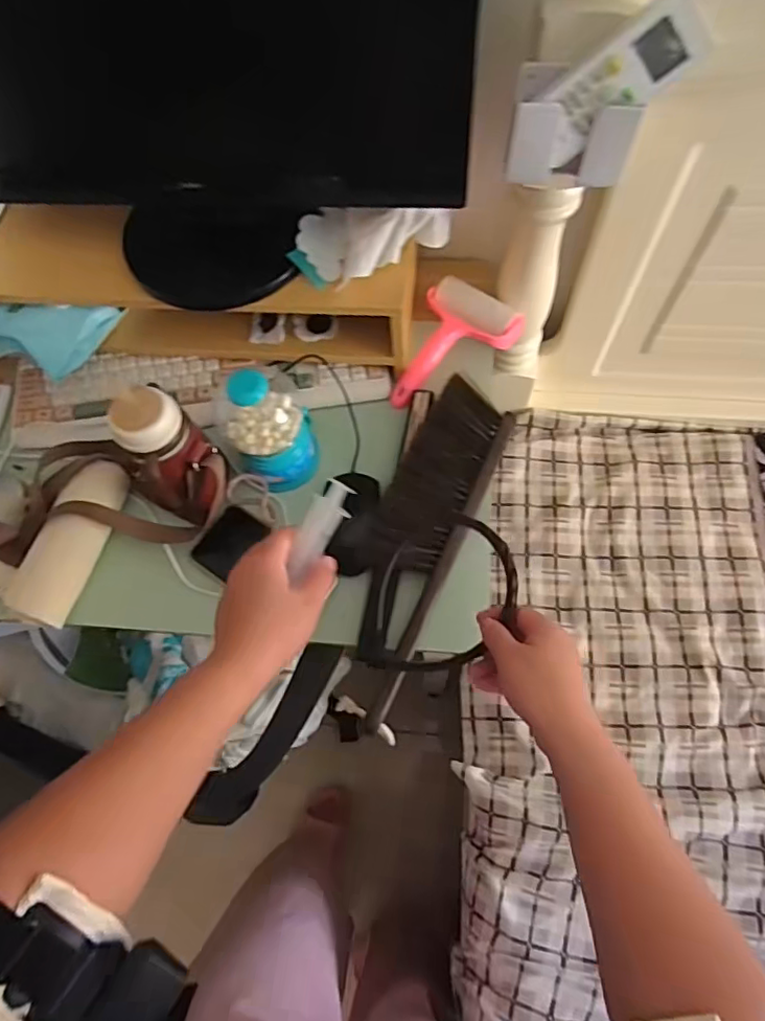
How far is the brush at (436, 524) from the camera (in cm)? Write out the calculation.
Edges: (449, 377), (391, 745)
Actual size across the view ≈ 37.2 cm
Size in pixels = √((449 - 391)² + (745 - 377)²) = 373 px
Focal length ≈ 590 px
Distance = focal length × actual size / size in pixels = 590 × 37.2 / 373 = 58.8 cm
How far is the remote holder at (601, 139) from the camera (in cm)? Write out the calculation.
Edges: (513, 120), (642, 120)
Actual size across the view ≈ 10.3 cm
Size in pixels = 642 - 513 = 129 px
Distance = focal length × actual size / size in pixels = 590 × 10.3 / 129 = 47.1 cm
